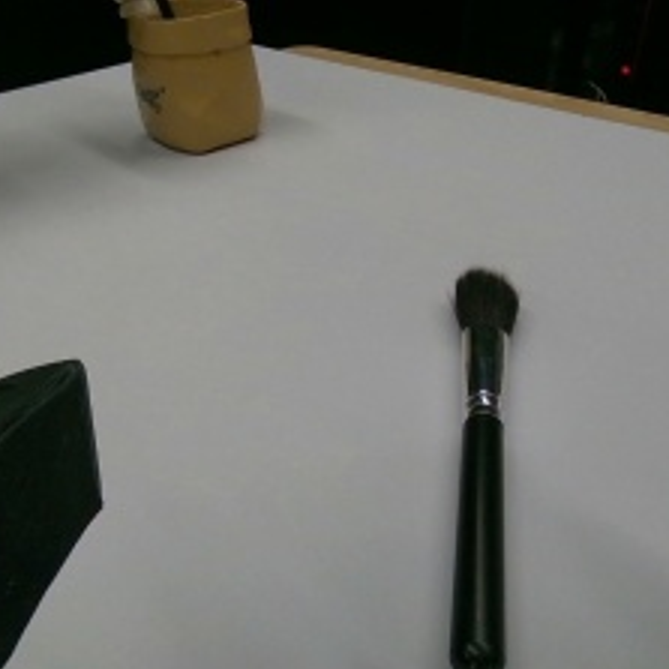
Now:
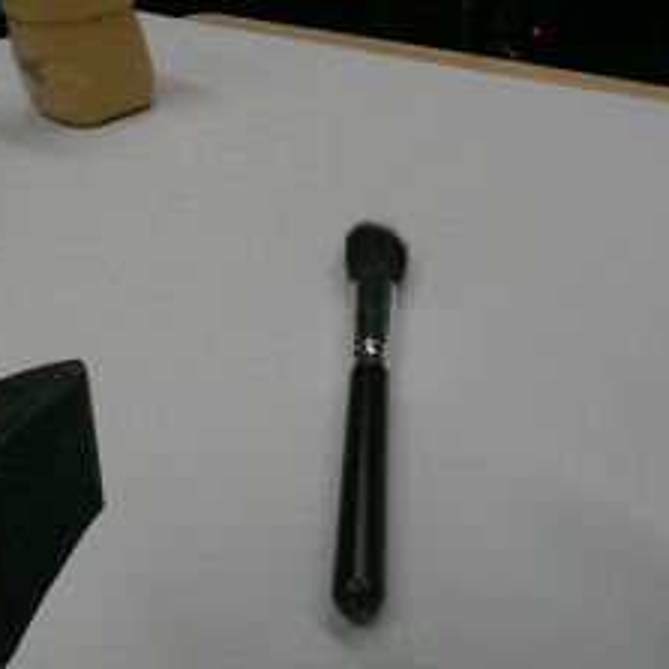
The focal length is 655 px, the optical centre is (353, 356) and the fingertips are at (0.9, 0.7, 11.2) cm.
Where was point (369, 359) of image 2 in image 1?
[483, 411]
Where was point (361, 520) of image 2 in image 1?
[480, 580]
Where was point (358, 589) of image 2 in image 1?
[478, 653]
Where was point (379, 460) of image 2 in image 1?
[496, 517]
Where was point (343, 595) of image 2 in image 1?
[463, 659]
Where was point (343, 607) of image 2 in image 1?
out of view
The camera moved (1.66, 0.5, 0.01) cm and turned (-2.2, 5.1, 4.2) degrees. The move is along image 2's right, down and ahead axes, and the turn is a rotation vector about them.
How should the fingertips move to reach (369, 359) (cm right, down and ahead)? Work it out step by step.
Match in image 1: (483, 411)
Lens distortion: small
With the camera's turn undone = (483, 411) rotated by (2.2, -5.1, -4.2) degrees = (426, 378)
Shift in x = 426 − 369 = 57 px
Pixels from centre = 426 − 353 = 73 px
Depth = (focal length × move right − pixels from centre × move ahead) / shift = (655 × 1.66 − 73 × 0.01) / 57 = (1087.3 − 0.73) / 57 = 1086.57 / 57 = 19.1 cm
Right of the camera = (x − centre x) × depth / focal length = (369 − 353) × 19.1 / 655 = 0.5 cm
Down from the camera = (y − centre y) × depth / focal length = (359 − 356) × 19.1 / 655 = 0.1 cm
From the fingertips = (right, down, depth) − fingertips = (0.5, 0.1, 19.1) − (0.9, 0.7, 11.2) = (-0.4, -0.6, 7.9) cm
Between the fingers? no
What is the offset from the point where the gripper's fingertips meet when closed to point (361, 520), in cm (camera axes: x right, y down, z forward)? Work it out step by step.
Match in image 1: (480, 580)
Lens distortion: small
With the camera's turn undone = (480, 580) rotated by (2.2, -5.1, -4.2) degrees = (434, 542)
Shift in x = 434 − 361 = 73 px
Pixels from centre = 434 − 353 = 81 px
Depth = (focal length × move right − pixels from centre × move ahead) / shift = (655 × 1.66 − 81 × 0.01) / 73 = (1087.3 − 0.81) / 73 = 1086.49 / 73 = 14.9 cm
Right of the camera = (x − centre x) × depth / focal length = (361 − 353) × 14.9 / 655 = 0.2 cm
Down from the camera = (y − centre y) × depth / focal length = (520 − 356) × 14.9 / 655 = 3.7 cm
From the fingertips = (right, down, depth) − fingertips = (0.2, 3.7, 14.9) − (0.9, 0.7, 11.2) = (-0.7, 3.0, 3.7) cm
Between the fingers? no
